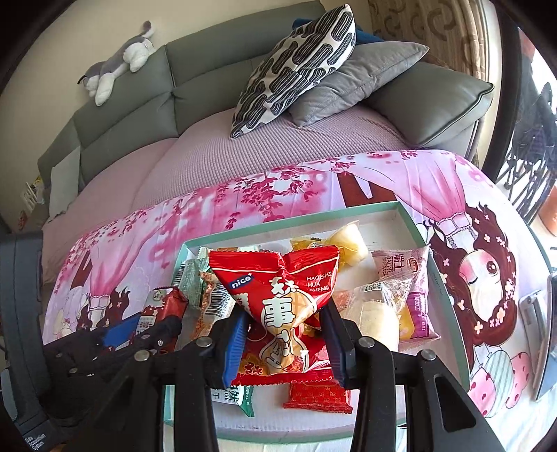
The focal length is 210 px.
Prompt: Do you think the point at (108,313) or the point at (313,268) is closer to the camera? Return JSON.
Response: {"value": "point at (313,268)"}

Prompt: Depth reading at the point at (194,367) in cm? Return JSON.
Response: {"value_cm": 6.2}

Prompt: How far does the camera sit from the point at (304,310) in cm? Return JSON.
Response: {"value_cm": 9.4}

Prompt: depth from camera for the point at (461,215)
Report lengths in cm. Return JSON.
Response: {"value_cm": 22.7}

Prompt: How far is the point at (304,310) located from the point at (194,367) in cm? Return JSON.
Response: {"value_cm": 5.4}

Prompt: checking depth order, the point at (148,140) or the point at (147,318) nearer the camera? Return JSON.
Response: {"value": "point at (147,318)"}

